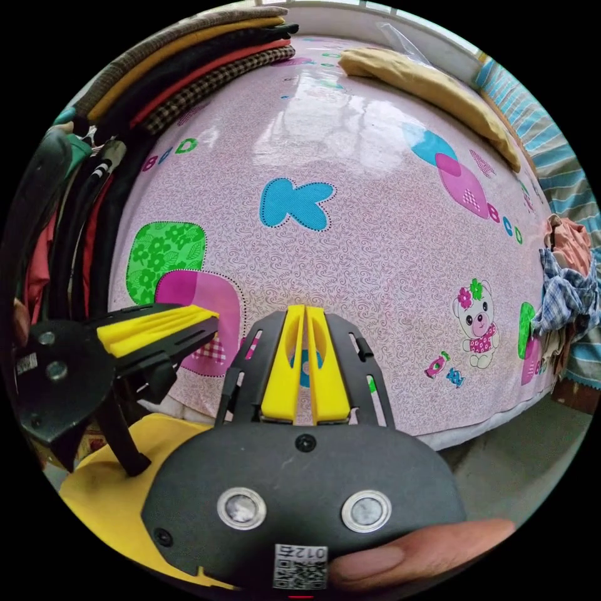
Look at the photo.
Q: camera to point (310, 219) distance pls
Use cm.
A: about 19.5 cm
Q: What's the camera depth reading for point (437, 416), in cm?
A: about 18.2 cm
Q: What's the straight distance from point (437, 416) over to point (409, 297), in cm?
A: about 19.1 cm
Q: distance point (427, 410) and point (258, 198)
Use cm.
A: about 37.0 cm
